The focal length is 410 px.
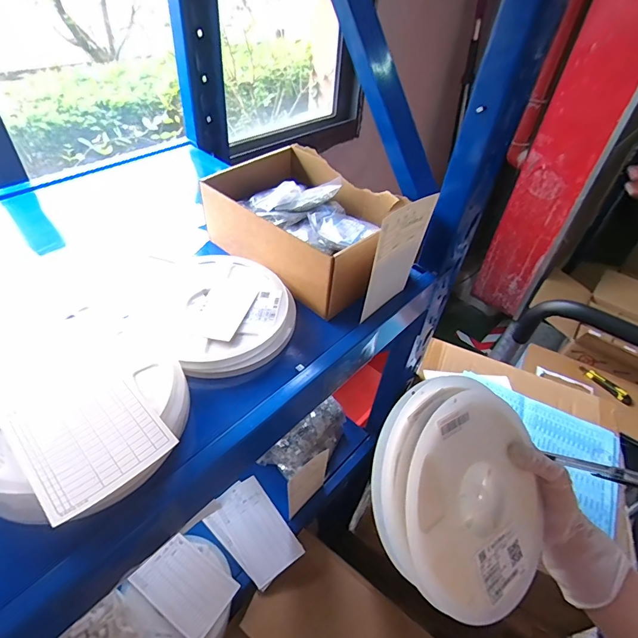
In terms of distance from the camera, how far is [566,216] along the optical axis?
1680mm

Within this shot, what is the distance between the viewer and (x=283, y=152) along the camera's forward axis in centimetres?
65.0

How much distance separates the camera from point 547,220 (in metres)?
1.682

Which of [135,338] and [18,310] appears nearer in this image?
[135,338]

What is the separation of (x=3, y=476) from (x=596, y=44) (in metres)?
1.541

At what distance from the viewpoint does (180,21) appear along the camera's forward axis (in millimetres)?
699

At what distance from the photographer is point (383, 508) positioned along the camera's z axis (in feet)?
1.001

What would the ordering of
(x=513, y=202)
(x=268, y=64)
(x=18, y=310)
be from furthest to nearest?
(x=268, y=64)
(x=513, y=202)
(x=18, y=310)

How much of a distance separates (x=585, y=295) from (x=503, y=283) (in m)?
0.373

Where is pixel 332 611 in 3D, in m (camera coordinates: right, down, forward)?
(0.022, 0.490, 0.681)

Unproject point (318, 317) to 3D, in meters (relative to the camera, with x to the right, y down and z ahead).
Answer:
(0.000, -0.002, 0.505)

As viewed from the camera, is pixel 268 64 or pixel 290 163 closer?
pixel 290 163

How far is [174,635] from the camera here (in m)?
0.610

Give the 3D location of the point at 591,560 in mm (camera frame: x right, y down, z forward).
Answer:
(243, 215, 361)

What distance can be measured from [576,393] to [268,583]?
2.274 feet

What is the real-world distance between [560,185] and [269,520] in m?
1.615

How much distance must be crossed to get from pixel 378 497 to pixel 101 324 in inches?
12.81

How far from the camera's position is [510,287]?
1944 mm

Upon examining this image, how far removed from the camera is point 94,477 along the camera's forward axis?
0.998ft

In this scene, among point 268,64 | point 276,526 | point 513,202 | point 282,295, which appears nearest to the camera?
point 282,295

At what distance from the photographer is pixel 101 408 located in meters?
0.345

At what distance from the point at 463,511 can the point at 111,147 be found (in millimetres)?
950

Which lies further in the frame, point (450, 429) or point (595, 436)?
point (595, 436)
